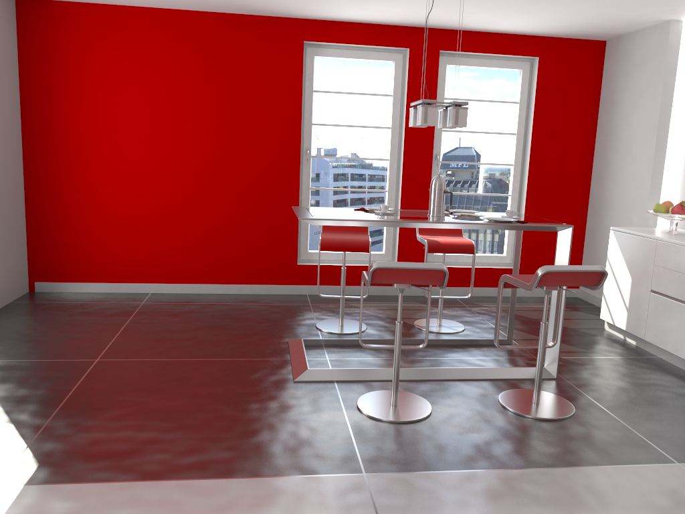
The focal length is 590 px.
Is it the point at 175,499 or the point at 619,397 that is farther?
the point at 619,397

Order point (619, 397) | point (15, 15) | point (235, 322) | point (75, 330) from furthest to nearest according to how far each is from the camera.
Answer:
1. point (15, 15)
2. point (235, 322)
3. point (75, 330)
4. point (619, 397)

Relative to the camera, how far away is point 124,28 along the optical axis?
527cm

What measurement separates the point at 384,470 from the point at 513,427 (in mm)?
860

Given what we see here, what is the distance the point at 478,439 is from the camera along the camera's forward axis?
2.96m

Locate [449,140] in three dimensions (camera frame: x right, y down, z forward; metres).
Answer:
(1.07, -1.17, 5.96)

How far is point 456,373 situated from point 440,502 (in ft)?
4.75

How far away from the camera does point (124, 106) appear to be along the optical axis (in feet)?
17.7

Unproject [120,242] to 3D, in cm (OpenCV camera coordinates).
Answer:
(-209, -14, 558)

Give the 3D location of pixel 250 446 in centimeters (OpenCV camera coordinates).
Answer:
(-43, 89, 279)

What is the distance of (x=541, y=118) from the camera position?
5.92 m

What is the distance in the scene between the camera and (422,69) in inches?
224

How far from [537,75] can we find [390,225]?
321 cm

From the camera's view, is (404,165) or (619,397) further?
(404,165)

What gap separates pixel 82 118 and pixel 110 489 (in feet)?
12.9

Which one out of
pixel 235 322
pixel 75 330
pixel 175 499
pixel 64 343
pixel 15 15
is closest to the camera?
pixel 175 499

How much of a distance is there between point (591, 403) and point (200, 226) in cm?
374

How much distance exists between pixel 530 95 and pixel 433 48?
1133mm

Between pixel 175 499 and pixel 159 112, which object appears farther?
pixel 159 112

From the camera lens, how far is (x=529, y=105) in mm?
5991

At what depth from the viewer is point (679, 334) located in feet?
13.5

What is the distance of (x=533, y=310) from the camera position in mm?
5638

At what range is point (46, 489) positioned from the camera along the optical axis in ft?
7.78
